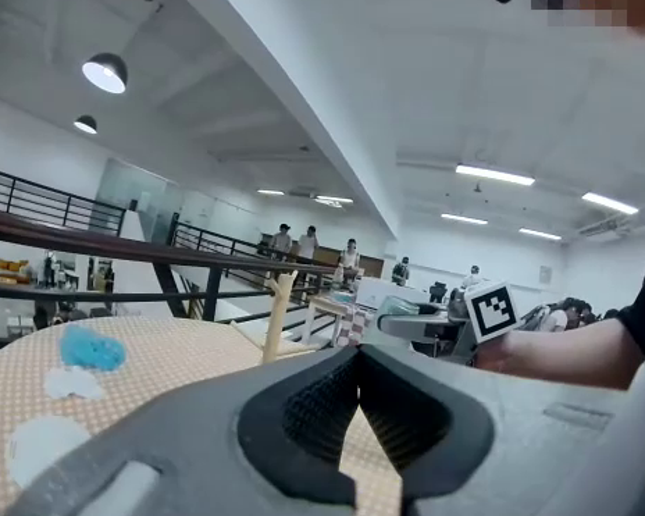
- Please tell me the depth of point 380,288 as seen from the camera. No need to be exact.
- 71 inches.
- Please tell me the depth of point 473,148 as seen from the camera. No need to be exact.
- 115 inches.
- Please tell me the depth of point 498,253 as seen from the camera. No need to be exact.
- 187 inches.
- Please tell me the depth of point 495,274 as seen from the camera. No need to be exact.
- 188 inches.
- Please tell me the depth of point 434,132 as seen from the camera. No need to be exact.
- 116 inches.
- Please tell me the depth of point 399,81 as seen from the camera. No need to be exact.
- 87 inches.
